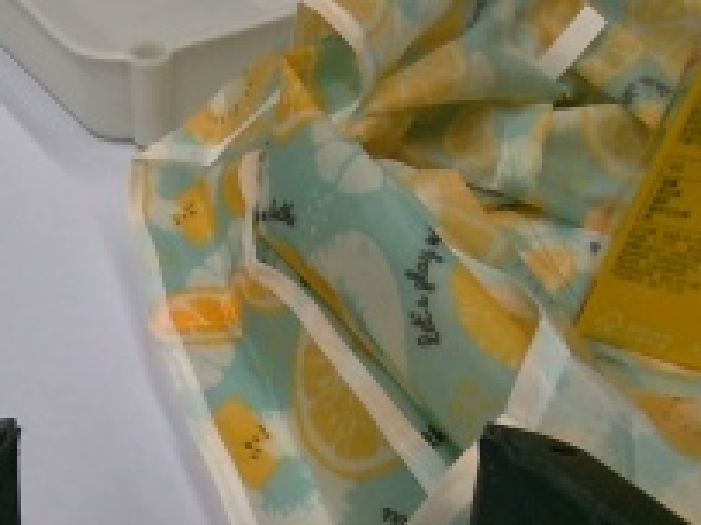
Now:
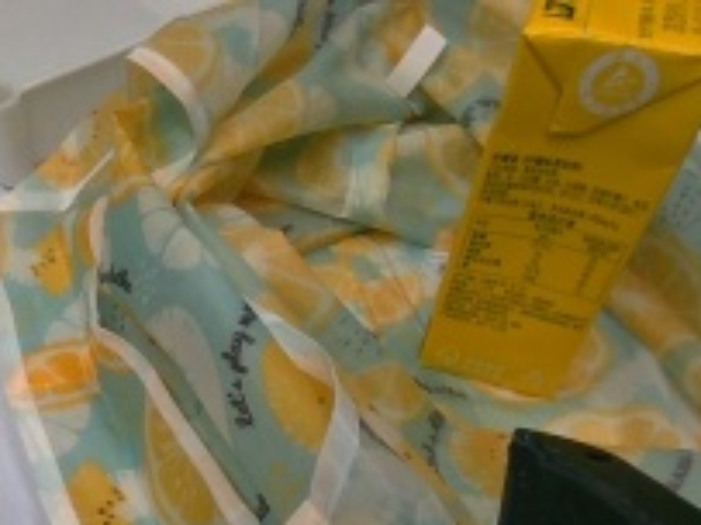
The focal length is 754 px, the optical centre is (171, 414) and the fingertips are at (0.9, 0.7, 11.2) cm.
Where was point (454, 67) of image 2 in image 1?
[614, 46]
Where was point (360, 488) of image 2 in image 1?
[570, 400]
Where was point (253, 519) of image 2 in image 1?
[427, 447]
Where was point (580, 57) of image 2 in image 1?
out of view
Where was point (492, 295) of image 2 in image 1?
[672, 251]
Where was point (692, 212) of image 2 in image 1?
out of view
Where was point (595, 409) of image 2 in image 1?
out of view
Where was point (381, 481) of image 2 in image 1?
[595, 393]
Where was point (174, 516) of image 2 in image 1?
[326, 453]
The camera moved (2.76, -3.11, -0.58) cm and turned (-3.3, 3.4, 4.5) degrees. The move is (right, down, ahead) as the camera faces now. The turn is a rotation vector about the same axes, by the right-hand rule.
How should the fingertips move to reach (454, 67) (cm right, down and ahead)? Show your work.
Match in image 1: (614, 46)
Lens distortion: small
With the camera's turn undone = (614, 46) rotated by (3.3, -3.4, -4.5) degrees = (537, -29)
Shift in y = -29 − 67 = -96 px
Pixels from centre = -29 − 414 = -443 px
Depth = (focal length × move down − pixels from centre × move ahead) / shift = (754 × (-3.11) − (-443) × (-0.58)) / (-96) = (-2344.94 − 256.94) / (-96) = -2601.88 / (-96) = 27.1 cm
Right of the camera ≈ 10.3 cm
Down from the camera ≈ -12.6 cm
From the fingertips = (right, down, depth) − fingertips = (10.3, -12.6, 27.1) − (0.9, 0.7, 11.2) = (9.4, -13.3, 15.9) cm
Between the fingers? no
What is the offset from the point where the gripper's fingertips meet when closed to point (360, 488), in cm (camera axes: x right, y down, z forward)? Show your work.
Match in image 1: (570, 400)
Lens distortion: small
With the camera's turn undone = (570, 400) rotated by (3.3, -3.4, -4.5) degrees = (512, 329)
Shift in y = 329 − 488 = -159 px
Pixels from centre = 329 − 414 = -85 px
Depth = (focal length × move down − pixels from centre × move ahead) / shift = (754 × (-3.11) − (-85) × (-0.58)) / (-159) = (-2344.94 − 49.3) / (-159) = -2394.24 / (-159) = 15.1 cm
Right of the camera = (x − centre x) × depth / focal length = (360 − 171) × 15.1 / 754 = 3.8 cm
Down from the camera = (y − centre y) × depth / focal length = (488 − 414) × 15.1 / 754 = 1.5 cm
From the fingertips = (right, down, depth) − fingertips = (3.8, 1.5, 15.1) − (0.9, 0.7, 11.2) = (2.9, 0.8, 3.9) cm
Between the fingers? no
